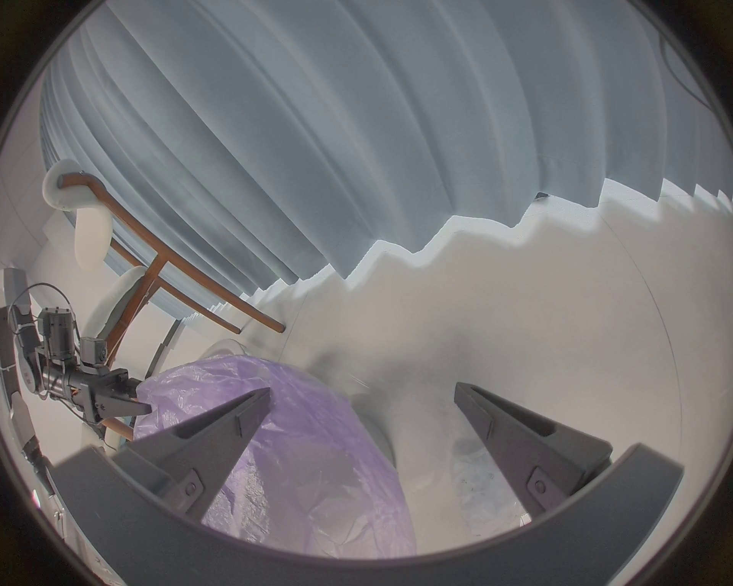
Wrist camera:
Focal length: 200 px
Along the camera's viewing axis, the surface at x=465, y=449 is 19.5 centimeters out.
In camera coordinates, the surface at x=495, y=244 has a depth of 35.6 centimeters.
From the lens, the surface at x=367, y=130 is about 26.4 centimeters away.
Of the surface at x=384, y=413 and the surface at x=240, y=221, the more remote from the camera is the surface at x=240, y=221.
From the viewpoint of this photo, the surface at x=382, y=144 is 28.6 centimeters away.
The direct distance between the surface at x=495, y=244 and the surface at x=384, y=413 works out to 38.1 centimeters.
The photo places the surface at x=436, y=325 at a depth of 33.1 centimeters.
